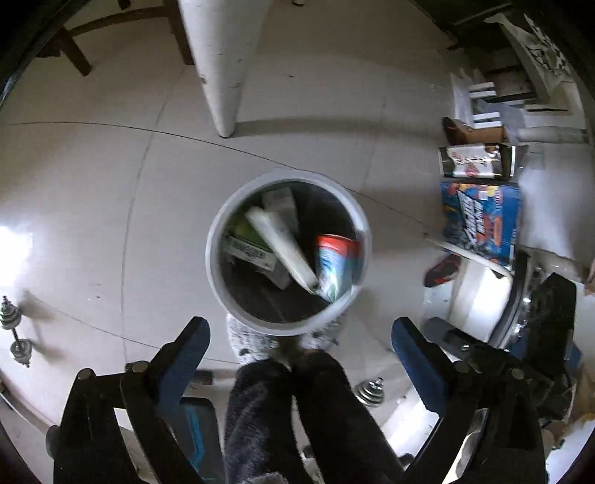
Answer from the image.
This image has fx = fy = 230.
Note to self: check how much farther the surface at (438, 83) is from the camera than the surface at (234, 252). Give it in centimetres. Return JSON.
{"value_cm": 25.0}
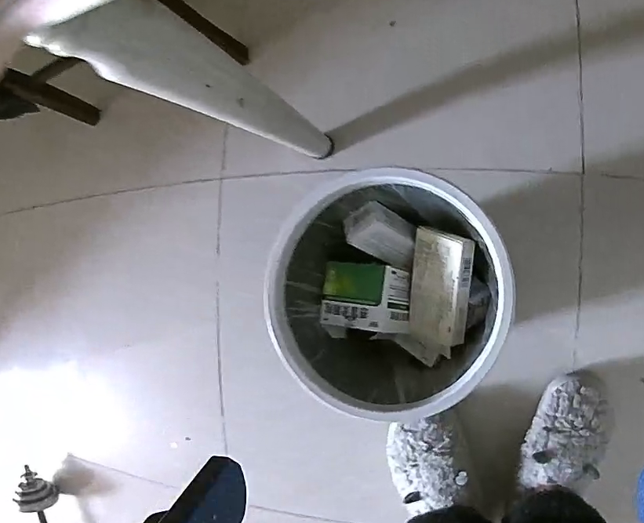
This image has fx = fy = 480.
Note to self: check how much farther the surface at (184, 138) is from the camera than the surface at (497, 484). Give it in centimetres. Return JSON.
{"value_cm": 20.5}
